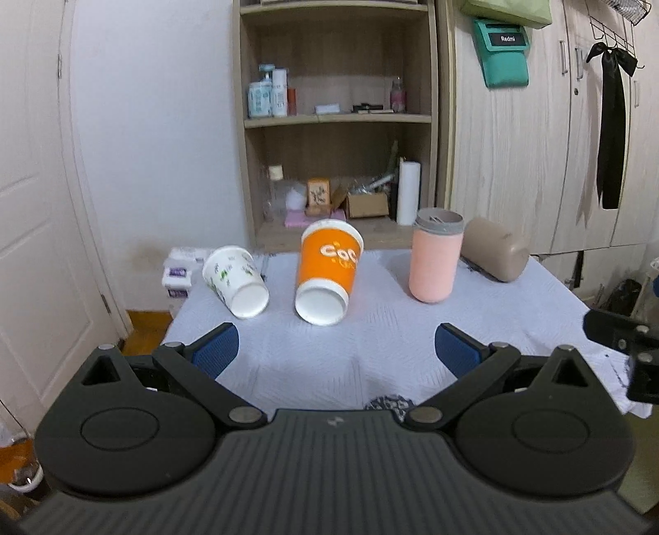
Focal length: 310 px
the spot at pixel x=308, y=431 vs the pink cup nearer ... The spot at pixel x=308, y=431.
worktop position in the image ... x=371, y=350
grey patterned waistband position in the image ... No grey patterned waistband in this image.
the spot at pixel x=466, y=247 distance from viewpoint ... 46.8 centimeters.
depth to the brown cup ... 41.4 centimeters.
